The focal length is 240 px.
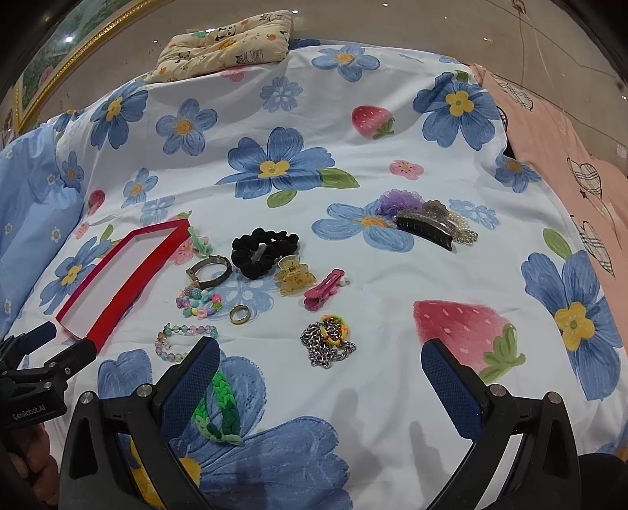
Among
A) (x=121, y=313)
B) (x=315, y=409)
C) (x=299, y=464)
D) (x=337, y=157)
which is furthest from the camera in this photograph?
(x=337, y=157)

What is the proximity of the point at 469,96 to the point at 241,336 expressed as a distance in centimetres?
72.3

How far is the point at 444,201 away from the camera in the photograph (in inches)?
16.22

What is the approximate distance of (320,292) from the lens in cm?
24.4

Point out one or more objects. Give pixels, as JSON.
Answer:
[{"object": "silver chain", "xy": [328, 345]}, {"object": "green braided band", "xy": [224, 407]}]

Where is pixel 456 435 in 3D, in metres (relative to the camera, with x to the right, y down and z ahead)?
(0.098, 0.118, 0.121)

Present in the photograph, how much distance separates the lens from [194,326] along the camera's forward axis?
0.758 ft

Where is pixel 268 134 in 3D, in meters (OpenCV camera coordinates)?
(-0.131, -0.352, 0.551)

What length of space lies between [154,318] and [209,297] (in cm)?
8.2

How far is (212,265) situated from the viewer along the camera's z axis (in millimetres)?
316

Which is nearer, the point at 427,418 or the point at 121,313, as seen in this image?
the point at 427,418

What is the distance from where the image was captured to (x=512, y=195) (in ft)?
1.194

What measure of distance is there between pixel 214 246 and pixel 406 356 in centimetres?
30.9

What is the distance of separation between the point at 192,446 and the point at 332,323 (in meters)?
0.165

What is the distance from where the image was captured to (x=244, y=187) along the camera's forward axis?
48.8cm

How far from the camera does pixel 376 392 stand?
0.528 ft

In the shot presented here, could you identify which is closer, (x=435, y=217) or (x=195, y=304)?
(x=195, y=304)

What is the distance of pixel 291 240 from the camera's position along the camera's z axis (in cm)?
31.2
